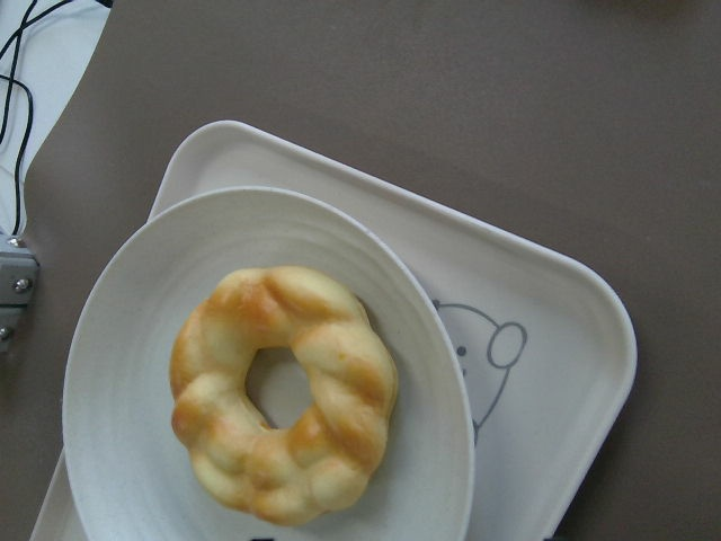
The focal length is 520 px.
What distance is point <548, 273> from the camera at? Answer in a sentence.
I'd say 18.7 cm.
From the viewpoint of this shot, is point <563, 223> under 8 cm away? Yes or no?
no
Which lies at a shorter distance from the camera: point <599, 284> or point <310, 401>? Answer in a sentence.
The nearer one is point <599, 284>.
Let me know the depth of point <625, 506>. Answer in a sentence.
That's 17.7 cm.
